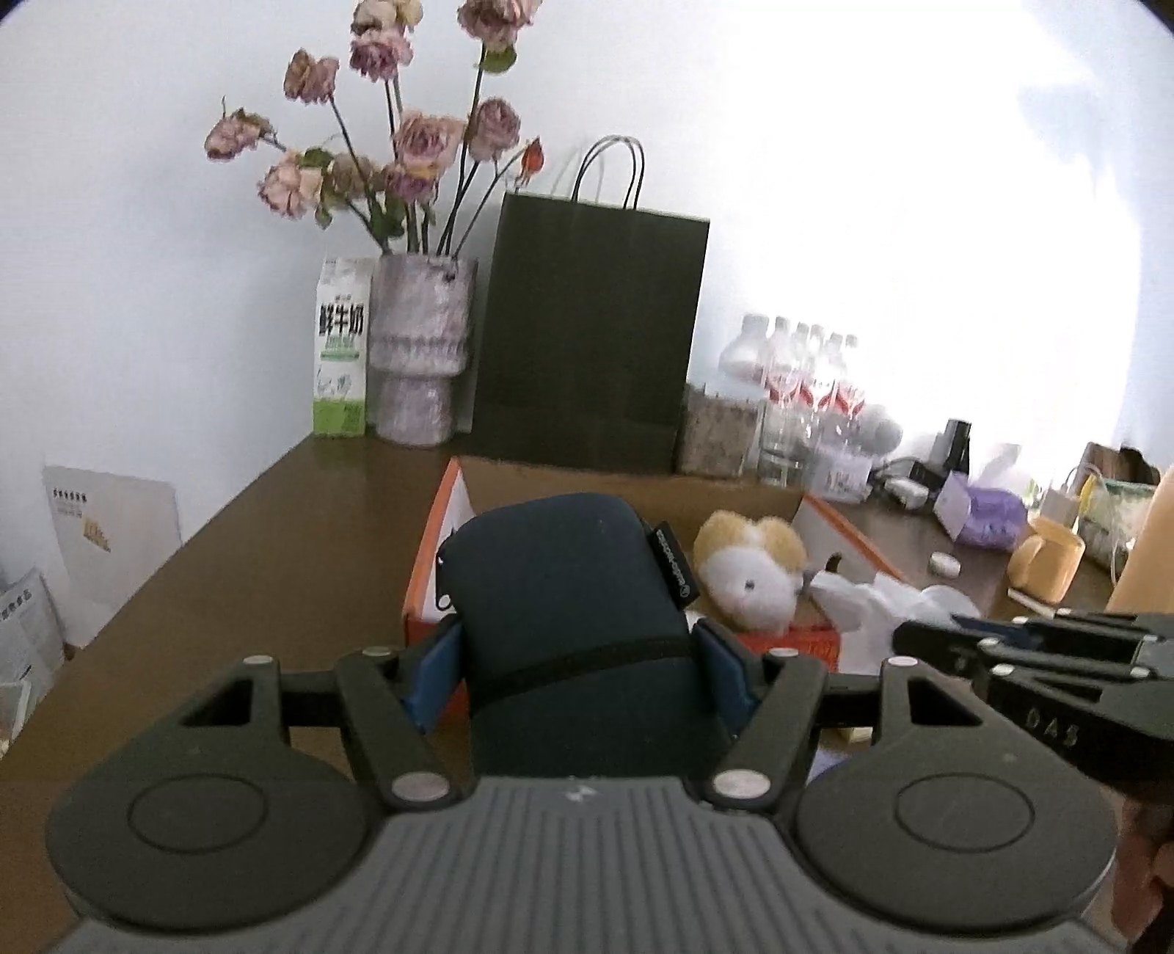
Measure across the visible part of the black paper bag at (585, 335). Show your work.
Real size ≈ 25.2 cm
Edge pixels: (485, 321), (690, 350)
Apparent size = √((690 − 485)² + (350 − 321)²) = 207 px
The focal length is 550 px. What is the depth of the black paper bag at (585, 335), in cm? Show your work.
Depth = focal length × real size / apparent size = 550 × 25.2 / 207 = 67.0 cm
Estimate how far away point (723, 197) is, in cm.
68.7
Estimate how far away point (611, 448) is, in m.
0.693
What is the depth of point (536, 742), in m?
0.116
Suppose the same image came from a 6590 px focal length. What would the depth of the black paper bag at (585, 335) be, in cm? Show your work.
Depth = focal length × real size / apparent size = 6590 × 25.2 / 207 = 802.3 cm
